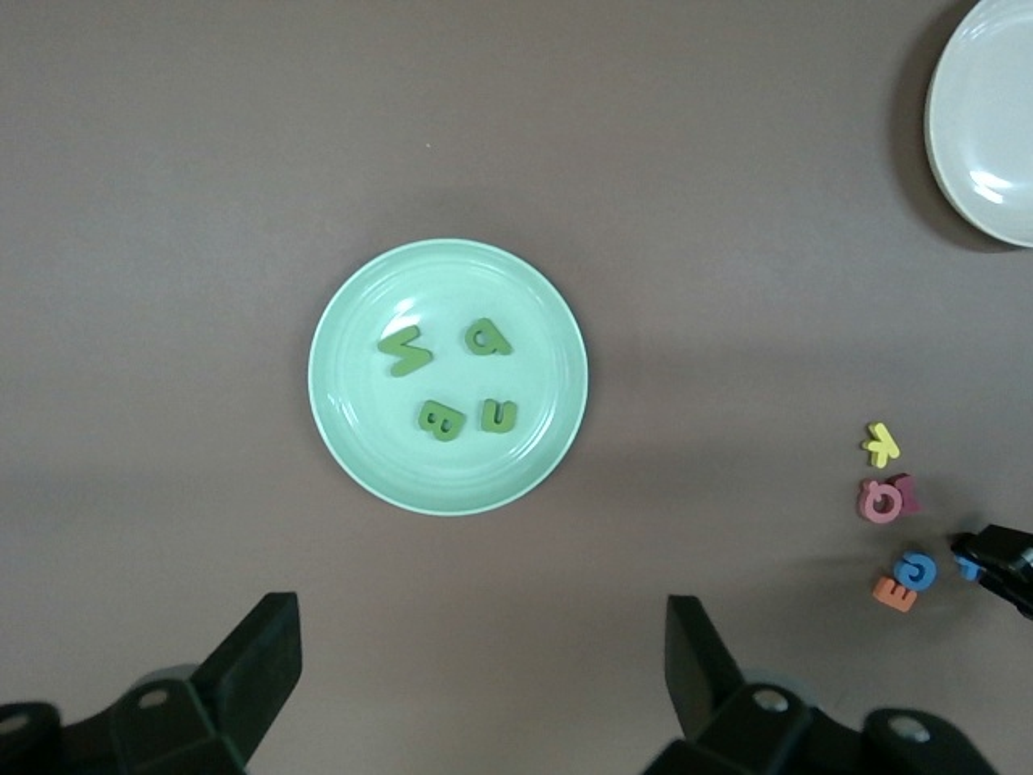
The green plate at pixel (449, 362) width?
7.8 in
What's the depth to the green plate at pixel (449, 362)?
18.4 in
